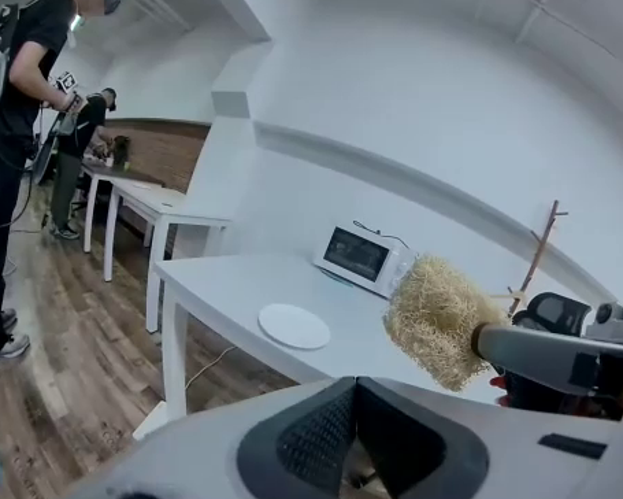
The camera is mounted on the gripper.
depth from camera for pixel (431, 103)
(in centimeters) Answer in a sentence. The estimated depth of pixel (431, 103) from the camera is 107.4 centimetres.
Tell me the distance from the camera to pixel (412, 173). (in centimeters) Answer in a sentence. The distance from the camera to pixel (412, 173) comes out to 119.1 centimetres.
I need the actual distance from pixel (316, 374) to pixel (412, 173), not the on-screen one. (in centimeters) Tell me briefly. The distance of pixel (316, 374) from pixel (412, 173) is about 129.3 centimetres.
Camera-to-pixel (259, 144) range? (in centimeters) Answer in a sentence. The estimated depth of pixel (259, 144) from the camera is 165.6 centimetres.
